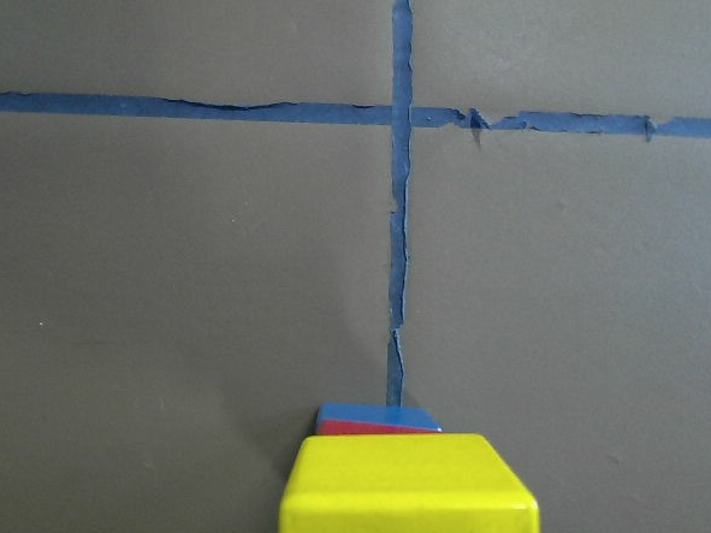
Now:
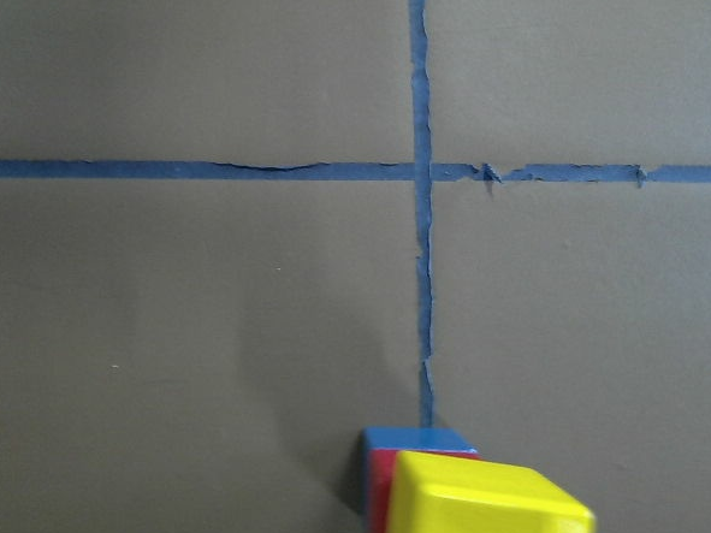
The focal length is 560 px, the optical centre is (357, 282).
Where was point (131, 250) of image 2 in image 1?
[67, 194]
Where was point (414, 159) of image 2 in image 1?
[392, 101]
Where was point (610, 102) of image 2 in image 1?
[617, 45]
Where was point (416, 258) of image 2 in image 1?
[391, 213]
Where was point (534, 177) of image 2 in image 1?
[528, 126]
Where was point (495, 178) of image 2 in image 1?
[483, 125]
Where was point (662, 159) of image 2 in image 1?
[674, 111]
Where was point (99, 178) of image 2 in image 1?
[34, 112]
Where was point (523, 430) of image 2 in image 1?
[506, 412]
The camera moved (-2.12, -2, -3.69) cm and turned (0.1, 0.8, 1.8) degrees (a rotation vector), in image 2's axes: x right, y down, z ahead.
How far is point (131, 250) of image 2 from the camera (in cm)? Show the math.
Match in image 1: (67, 194)
Lens distortion: small
Without the rotation = (67, 194) rotated by (-0.1, -0.8, -1.8) degrees = (54, 204)
Shift in x = 54 - 131 = -77 px
Pixels from centre = 54 - 357 = -303 px
Depth = (focal length * move right - pixels from centre * move ahead) / shift = (560 * (-2.12) - (-303) * (-3.69)) / (-77) = (-1187.2 - 1118.07) / (-77) = -2305.27 / (-77) = 29.9 cm
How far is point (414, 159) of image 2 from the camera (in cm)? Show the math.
Match in image 1: (392, 101)
Lens distortion: small
Without the rotation = (392, 101) rotated by (-0.1, -0.8, -1.8) degrees = (378, 101)
Shift in y = 101 - 159 = -58 px
Pixels from centre = 101 - 282 = -181 px
Depth = (focal length * move down - pixels from centre * move ahead) / shift = (560 * (-2) - (-181) * (-3.69)) / (-58) = (-1120 - 667.89) / (-58) = -1787.89 / (-58) = 30.8 cm
